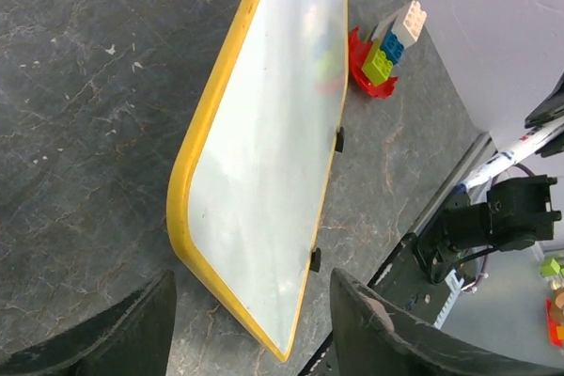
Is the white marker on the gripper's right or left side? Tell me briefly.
Right, no doubt.
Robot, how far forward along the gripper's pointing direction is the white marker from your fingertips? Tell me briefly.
Something like 3.2 inches.
